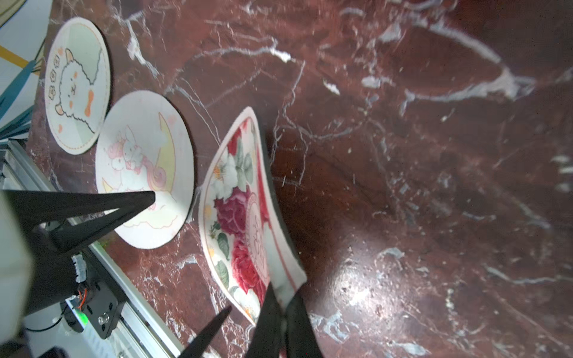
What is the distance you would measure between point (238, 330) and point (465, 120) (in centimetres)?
24.5

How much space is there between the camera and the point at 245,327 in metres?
0.193

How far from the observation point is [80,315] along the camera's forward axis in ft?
0.991

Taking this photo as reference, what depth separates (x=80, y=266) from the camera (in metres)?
0.274

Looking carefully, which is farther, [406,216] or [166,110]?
[166,110]

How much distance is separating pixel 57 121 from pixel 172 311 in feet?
1.080

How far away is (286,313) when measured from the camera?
75 mm

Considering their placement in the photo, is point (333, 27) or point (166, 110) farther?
point (166, 110)

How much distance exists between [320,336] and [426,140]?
16.2cm

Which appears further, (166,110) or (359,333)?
(166,110)

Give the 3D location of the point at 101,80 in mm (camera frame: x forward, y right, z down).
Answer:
(268, -239, -118)

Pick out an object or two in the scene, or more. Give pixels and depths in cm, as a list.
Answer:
- moon coaster (143, 167): 24.1 cm
- floral coaster (238, 217): 18.2 cm

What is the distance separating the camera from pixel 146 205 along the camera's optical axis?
0.159 metres

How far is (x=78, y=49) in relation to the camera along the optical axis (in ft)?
0.938

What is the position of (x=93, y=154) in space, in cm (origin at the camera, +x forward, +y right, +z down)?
(28.5, -26.7, -2.8)

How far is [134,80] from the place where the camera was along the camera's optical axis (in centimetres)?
24.5

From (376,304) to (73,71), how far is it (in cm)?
46.4

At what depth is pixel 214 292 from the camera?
8.14 inches
